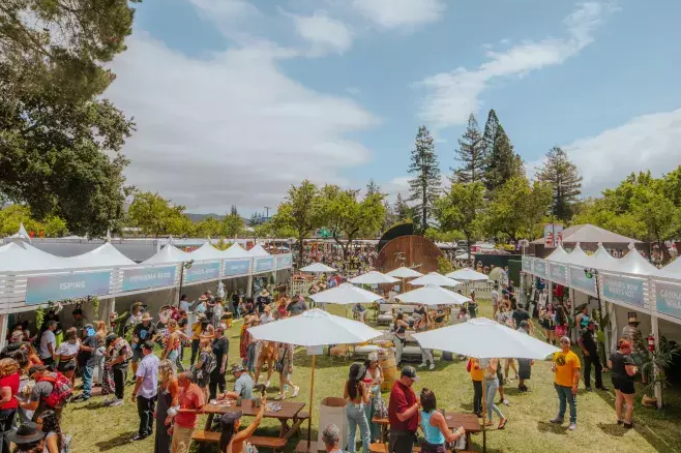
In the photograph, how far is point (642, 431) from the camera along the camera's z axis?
7.09 meters

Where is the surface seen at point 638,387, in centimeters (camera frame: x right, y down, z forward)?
(783, 423, 981)

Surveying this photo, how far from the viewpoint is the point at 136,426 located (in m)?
8.15

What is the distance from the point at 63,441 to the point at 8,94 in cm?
1972

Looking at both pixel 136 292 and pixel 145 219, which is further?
pixel 145 219

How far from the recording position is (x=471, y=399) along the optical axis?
29.6ft

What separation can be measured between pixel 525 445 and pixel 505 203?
36.1 metres

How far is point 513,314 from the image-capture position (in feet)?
40.4

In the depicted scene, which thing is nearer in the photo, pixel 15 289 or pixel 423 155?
pixel 15 289

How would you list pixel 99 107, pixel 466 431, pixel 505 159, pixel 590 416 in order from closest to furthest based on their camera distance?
pixel 466 431 < pixel 590 416 < pixel 99 107 < pixel 505 159

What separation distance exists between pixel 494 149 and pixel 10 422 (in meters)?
72.7

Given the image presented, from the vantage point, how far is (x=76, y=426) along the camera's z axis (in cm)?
825

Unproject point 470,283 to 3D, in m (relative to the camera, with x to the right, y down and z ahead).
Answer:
(8.38, 3.67, 25.06)

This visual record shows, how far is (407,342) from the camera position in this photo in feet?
40.2

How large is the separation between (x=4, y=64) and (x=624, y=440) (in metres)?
18.1

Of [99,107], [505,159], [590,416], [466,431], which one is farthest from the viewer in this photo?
[505,159]

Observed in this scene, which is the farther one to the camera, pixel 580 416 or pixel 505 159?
pixel 505 159

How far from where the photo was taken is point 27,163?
20.5 metres

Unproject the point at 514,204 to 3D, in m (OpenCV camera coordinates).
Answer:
(17.47, -2.19, 38.67)

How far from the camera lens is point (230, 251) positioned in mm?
22191

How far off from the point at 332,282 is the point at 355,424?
17129 millimetres

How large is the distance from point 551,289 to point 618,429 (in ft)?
35.3

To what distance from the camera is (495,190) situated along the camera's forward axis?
6494 cm
